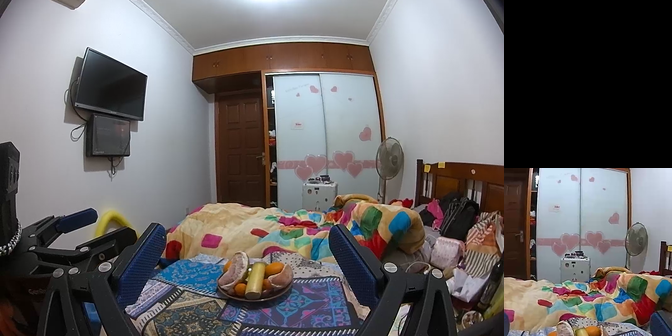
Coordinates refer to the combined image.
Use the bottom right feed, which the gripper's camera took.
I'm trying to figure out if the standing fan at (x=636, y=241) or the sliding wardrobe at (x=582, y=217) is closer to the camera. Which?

standing fan

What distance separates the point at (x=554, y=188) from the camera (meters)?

2.25

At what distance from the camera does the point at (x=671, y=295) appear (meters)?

0.87

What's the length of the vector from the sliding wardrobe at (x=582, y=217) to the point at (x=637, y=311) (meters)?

1.78

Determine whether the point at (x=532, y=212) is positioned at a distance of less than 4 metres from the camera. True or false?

true

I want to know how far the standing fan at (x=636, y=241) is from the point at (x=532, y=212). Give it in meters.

1.45

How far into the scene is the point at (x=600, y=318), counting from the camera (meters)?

0.80

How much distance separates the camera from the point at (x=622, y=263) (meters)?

2.58

